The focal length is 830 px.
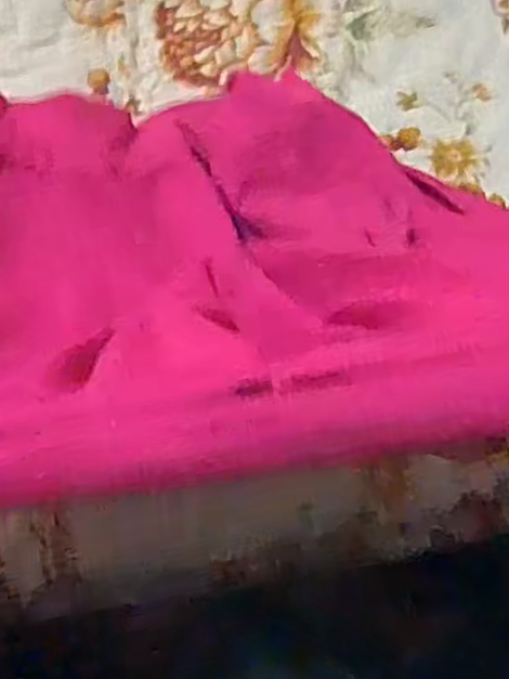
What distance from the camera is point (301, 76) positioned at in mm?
701

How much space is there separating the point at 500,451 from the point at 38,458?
353 millimetres

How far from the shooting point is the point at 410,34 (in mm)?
716

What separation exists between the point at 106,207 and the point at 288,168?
14.0 cm

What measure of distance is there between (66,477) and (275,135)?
332 millimetres

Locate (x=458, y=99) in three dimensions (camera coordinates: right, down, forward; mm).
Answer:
(169, -201, 695)

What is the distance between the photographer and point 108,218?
612 millimetres

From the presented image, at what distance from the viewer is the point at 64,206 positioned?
615 millimetres

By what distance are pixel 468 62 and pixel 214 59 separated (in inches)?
8.47

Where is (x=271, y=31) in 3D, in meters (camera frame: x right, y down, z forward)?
(0.016, -0.275, 0.721)

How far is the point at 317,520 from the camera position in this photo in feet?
2.147

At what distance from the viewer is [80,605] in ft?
2.087

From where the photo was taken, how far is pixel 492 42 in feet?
2.333

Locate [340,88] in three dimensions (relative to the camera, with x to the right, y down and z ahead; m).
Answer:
(0.074, -0.215, 0.702)

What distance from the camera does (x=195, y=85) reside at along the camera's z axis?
2.317 ft

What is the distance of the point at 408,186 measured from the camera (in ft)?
1.944

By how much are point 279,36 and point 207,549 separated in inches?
16.93
